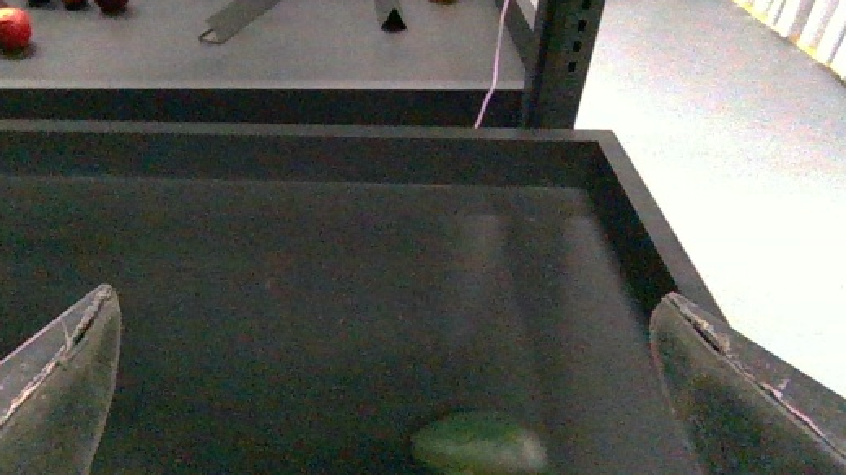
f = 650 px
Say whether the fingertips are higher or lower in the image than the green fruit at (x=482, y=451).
Higher
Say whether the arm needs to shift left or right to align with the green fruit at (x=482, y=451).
Right
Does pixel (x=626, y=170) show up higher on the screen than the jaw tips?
Yes
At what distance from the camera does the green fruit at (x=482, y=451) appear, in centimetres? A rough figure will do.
46 cm
